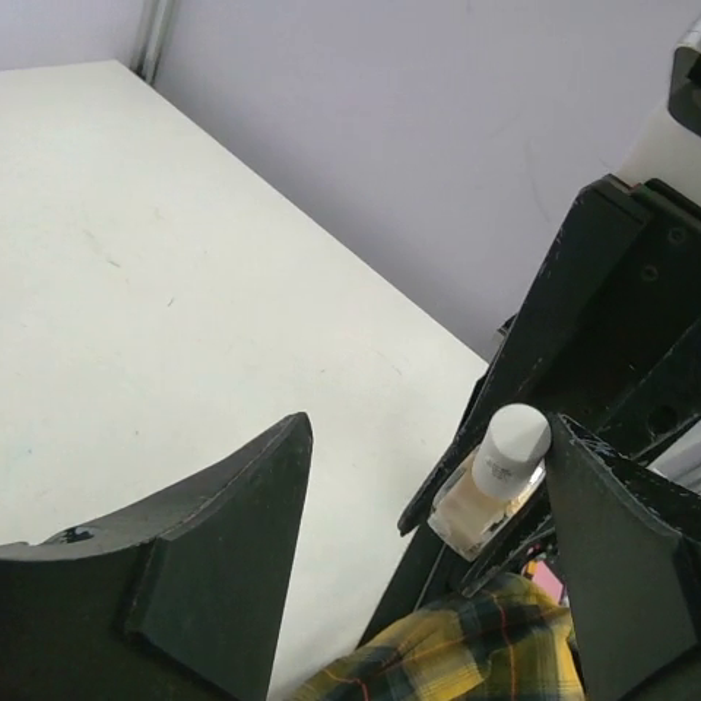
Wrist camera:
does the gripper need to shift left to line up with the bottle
no
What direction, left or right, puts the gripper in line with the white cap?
right
